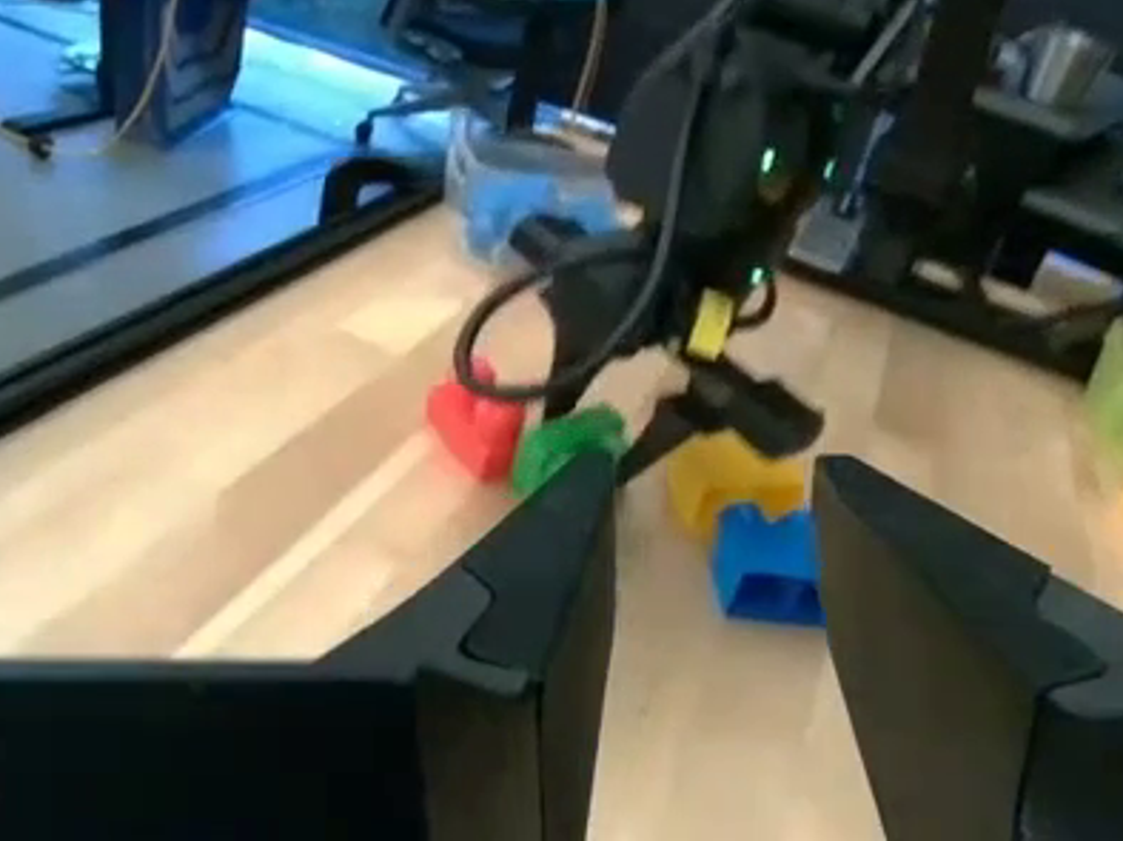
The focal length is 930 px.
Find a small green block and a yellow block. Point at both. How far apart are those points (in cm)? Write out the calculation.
Small green block: pixel (588, 429), depth ≈ 47.5 cm
Yellow block: pixel (722, 474), depth ≈ 48.1 cm
Difference across the image ≈ 7.4 cm
Depth difference = 48.1 - 47.5 = 0.6 cm
Distance = sqrt(difference across the image^2 + depth difference^2) = sqrt(7.4^2 + 0.6^2) = 7.4 cm
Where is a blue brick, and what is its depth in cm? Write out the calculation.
Pixel: (765, 565)
Edge pixels: (768, 523), (768, 620)
Size in the image = 620 - 523 = 97 px
True size ≈ 4.6 cm
Depth = focal length * true size / size in the image = 930 * 4.6 / 97 = 44.1 cm
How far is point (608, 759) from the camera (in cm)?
35.7
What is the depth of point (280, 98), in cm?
335.3
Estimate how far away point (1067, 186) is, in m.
1.05
